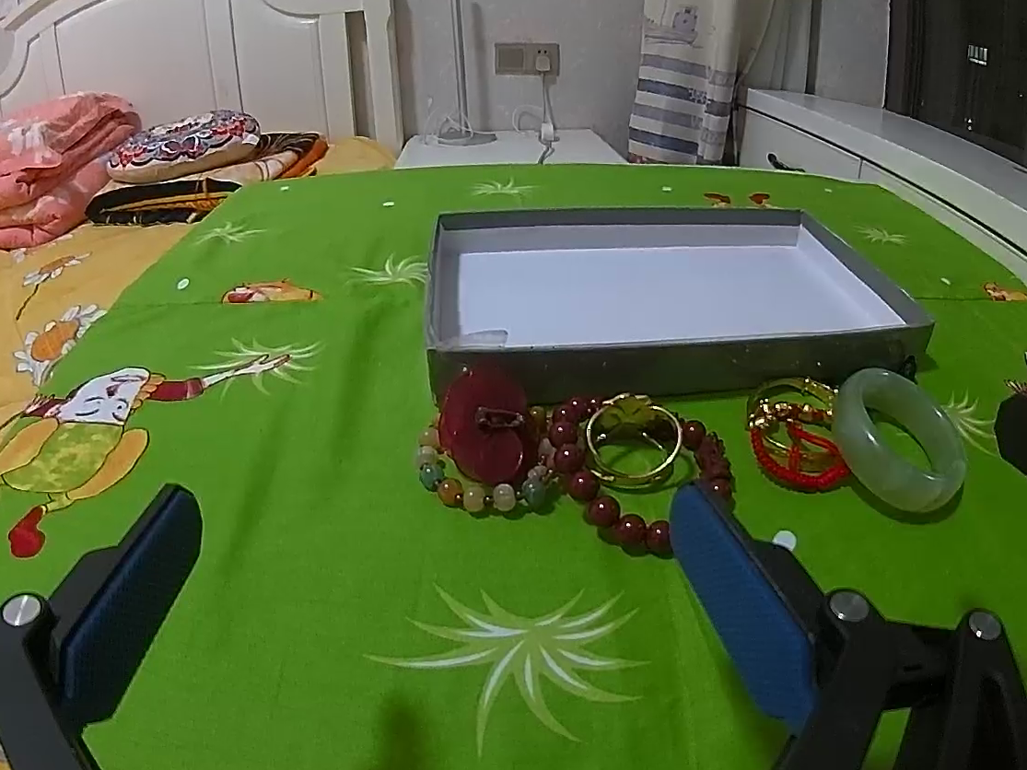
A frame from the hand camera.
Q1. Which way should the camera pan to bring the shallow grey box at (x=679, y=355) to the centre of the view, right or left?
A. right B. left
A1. A

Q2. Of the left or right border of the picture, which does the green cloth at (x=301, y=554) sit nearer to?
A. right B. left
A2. B

